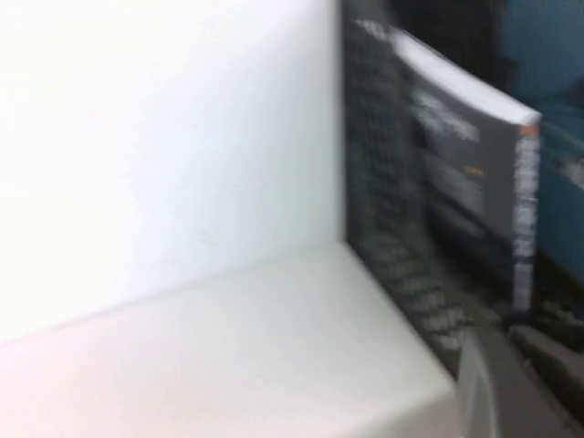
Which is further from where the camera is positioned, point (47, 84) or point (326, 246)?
point (326, 246)

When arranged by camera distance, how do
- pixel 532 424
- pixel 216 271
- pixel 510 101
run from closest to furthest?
pixel 532 424, pixel 510 101, pixel 216 271

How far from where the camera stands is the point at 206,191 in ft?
1.830

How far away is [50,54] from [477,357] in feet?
1.435

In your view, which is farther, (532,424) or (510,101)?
(510,101)

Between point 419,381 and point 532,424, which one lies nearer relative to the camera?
point 532,424

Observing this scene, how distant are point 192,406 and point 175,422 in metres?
0.021

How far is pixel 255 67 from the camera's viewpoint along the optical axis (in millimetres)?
505

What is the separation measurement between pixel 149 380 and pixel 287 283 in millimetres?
184

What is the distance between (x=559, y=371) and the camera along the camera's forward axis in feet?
0.299

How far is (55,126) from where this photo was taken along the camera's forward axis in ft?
1.550

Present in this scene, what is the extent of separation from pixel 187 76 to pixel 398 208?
22.0 centimetres

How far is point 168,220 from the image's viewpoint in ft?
1.842

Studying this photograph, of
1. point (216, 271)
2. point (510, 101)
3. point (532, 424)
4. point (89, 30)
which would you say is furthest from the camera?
point (216, 271)

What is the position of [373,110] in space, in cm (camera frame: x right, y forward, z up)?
(7.2, 46.5, 9.8)

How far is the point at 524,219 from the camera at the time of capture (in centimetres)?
34.0

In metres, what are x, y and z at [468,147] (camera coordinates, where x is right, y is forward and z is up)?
(0.113, 0.346, 0.049)

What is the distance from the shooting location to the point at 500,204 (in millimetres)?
348

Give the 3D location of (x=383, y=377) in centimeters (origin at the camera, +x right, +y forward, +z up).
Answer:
(9.0, 52.1, -14.2)

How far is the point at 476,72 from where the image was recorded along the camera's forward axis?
1.575ft

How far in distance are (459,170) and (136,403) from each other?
1.175 ft

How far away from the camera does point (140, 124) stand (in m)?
0.497

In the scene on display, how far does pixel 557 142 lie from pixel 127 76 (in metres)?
0.353
